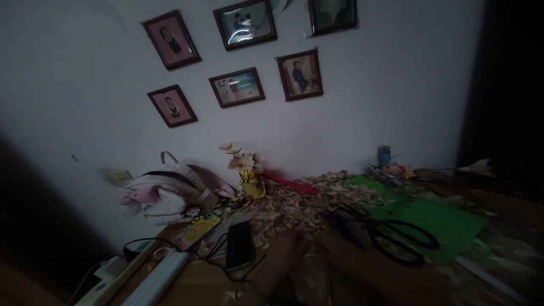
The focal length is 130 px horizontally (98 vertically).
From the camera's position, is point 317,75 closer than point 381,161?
Yes

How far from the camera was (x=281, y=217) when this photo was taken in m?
0.48

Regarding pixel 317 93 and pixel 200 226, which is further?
pixel 317 93

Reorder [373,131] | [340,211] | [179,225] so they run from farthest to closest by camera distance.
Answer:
[373,131]
[179,225]
[340,211]

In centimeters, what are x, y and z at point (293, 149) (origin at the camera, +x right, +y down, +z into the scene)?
(10.7, -1.3, 64.1)

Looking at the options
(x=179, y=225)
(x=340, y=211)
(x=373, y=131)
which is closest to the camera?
(x=340, y=211)

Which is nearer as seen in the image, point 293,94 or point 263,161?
point 263,161

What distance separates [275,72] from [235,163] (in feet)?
1.64

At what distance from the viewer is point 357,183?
563mm

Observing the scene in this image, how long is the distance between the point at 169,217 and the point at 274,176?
18.28 inches

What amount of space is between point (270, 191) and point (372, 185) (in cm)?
44.2

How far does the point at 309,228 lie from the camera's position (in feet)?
1.33

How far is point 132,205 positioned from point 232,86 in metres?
0.71

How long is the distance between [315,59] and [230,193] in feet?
2.85

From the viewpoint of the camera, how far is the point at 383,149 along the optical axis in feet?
1.96

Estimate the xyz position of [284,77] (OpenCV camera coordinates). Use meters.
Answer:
(0.052, -0.395, 0.531)

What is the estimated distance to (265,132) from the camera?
0.63 m

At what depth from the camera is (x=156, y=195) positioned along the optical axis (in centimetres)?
44.2

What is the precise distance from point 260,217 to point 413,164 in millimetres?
787

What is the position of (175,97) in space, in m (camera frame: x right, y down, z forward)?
(-0.424, -0.316, 0.584)

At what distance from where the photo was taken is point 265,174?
58.0 cm

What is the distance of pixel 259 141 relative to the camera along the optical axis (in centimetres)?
64.7

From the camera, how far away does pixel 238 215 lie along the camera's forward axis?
528 millimetres
